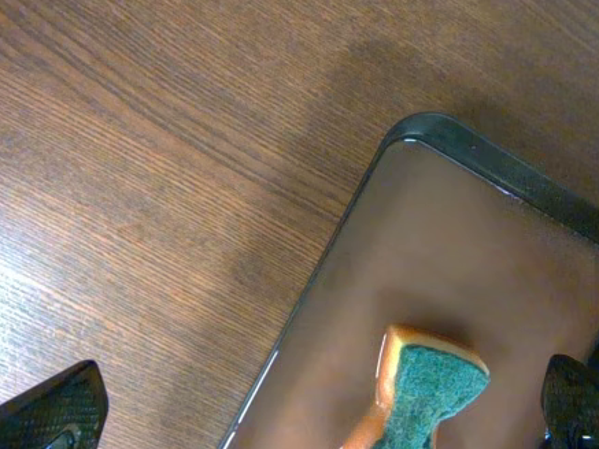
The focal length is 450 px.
> How far into the scene is the point at 320,331, counting from the camera, in millimeters? Roughly is fine.
251
> Looking at this photo, what's the depth of the point at 331,232, in millimeters? Roughly is fine.
250
> please estimate depth for the point at 313,19
Use millimeters. Roughly is fine.
244
